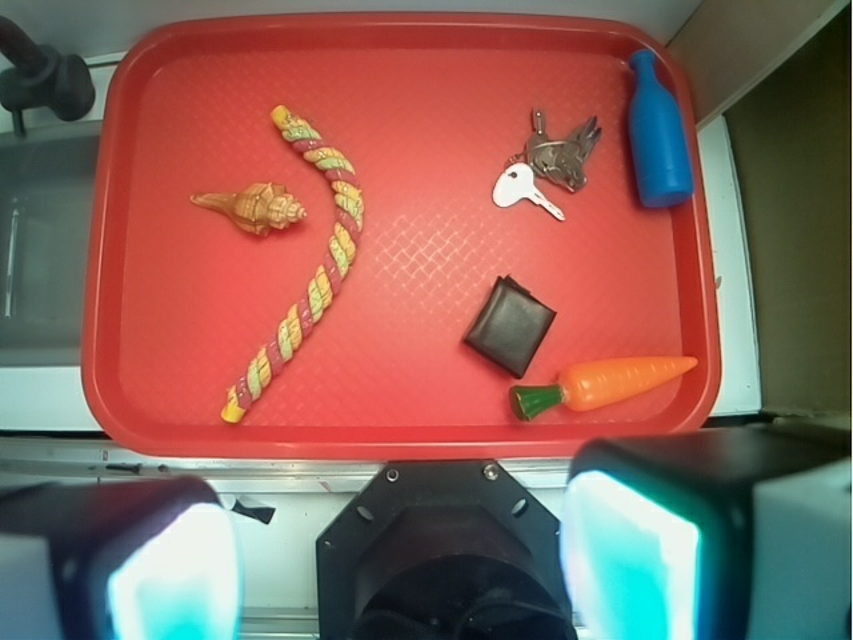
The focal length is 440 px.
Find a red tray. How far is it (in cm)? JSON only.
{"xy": [400, 434], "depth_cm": 27.4}
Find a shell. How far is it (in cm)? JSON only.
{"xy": [253, 208], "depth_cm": 26.5}
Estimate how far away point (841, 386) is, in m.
0.231
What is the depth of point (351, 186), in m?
0.283
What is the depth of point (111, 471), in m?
0.277
